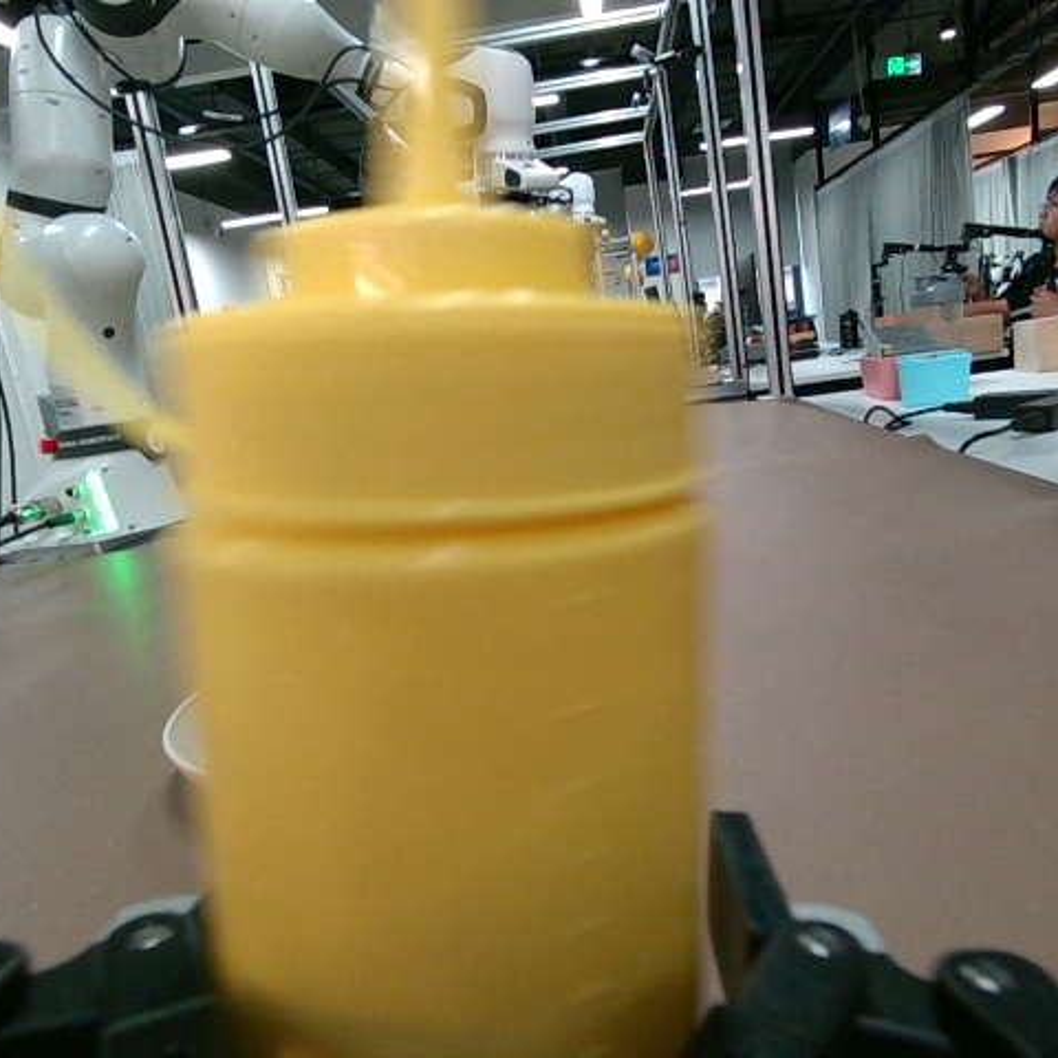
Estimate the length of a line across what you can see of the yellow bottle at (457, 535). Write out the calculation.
Physical span: about 5.8 cm
Endpoints: (180, 560), (700, 514)
Span in pixels = sqrt((700 - 180)^2 + (560 - 514)^2) = 522 px
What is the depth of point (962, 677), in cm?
36.4
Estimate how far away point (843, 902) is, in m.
0.236
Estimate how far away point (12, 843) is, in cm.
33.7
